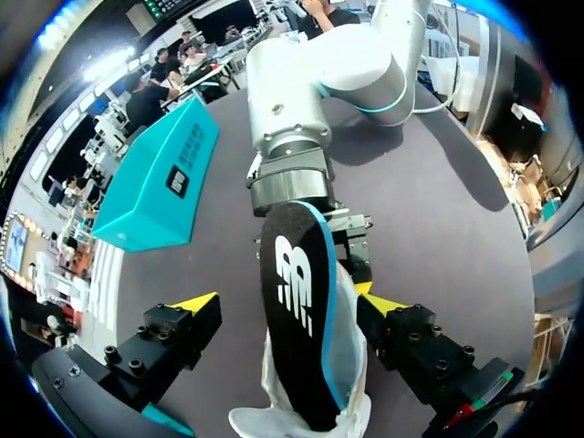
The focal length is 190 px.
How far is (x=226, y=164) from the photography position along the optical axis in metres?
0.417

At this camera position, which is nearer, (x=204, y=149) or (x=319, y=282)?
(x=319, y=282)

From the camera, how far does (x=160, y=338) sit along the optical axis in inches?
2.08

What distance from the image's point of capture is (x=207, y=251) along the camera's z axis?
1.071ft

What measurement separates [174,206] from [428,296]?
0.438 metres

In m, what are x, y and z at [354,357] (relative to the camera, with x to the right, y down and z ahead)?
(0.049, 0.102, 0.116)

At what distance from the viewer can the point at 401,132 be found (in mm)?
312

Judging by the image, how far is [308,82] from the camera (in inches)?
7.32

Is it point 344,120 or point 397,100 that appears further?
point 344,120

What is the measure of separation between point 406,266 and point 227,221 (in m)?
0.301

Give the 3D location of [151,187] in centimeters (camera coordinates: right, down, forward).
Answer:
(-23.9, -6.2, 26.7)

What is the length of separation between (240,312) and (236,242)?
0.116 meters

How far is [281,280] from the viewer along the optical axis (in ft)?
0.388

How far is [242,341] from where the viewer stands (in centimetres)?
23.8

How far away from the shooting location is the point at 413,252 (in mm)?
222

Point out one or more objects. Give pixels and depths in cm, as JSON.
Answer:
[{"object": "insole", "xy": [297, 274], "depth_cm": 10.6}, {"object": "shoe", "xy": [352, 365], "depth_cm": 11.3}]

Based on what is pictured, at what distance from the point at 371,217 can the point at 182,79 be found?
2.351 metres

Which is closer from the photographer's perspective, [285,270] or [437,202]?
[285,270]
